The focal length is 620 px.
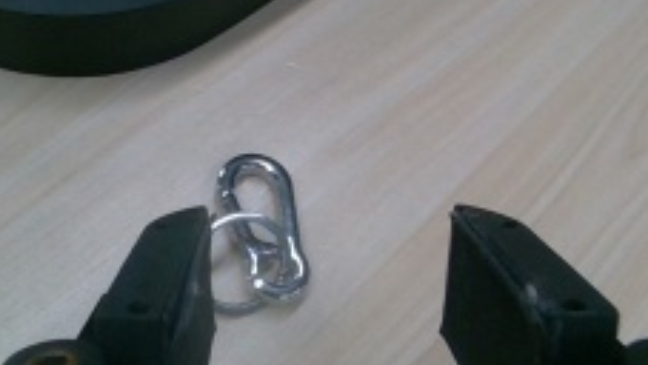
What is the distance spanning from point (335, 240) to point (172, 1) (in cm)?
8.7

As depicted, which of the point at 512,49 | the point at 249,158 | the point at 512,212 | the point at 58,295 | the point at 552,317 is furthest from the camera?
the point at 512,49

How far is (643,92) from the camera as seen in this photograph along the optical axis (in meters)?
0.253

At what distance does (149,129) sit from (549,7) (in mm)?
170

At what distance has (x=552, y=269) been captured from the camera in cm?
8.3

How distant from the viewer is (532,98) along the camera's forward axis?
238 mm

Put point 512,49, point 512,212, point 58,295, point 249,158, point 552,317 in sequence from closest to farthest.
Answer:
1. point 552,317
2. point 58,295
3. point 249,158
4. point 512,212
5. point 512,49

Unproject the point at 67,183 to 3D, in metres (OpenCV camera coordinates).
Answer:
(-0.077, 0.000, 0.179)

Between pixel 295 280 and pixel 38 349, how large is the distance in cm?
11.5

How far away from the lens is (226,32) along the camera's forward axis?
21.7cm

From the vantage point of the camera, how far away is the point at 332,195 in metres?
0.199

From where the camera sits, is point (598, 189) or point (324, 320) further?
point (598, 189)

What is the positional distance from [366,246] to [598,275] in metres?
0.079

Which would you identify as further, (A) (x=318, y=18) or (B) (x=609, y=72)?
(B) (x=609, y=72)

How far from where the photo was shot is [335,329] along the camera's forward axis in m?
0.180

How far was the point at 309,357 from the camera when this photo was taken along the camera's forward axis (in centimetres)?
17.4

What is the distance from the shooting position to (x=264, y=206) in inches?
7.55

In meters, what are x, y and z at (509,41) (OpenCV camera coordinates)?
(0.071, -0.054, 0.248)

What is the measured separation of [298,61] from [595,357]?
0.163 m

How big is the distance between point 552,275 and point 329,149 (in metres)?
0.130

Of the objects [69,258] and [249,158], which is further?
[249,158]

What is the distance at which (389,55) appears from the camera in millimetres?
231

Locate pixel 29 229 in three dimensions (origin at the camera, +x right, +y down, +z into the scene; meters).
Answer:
(-0.084, 0.013, 0.170)
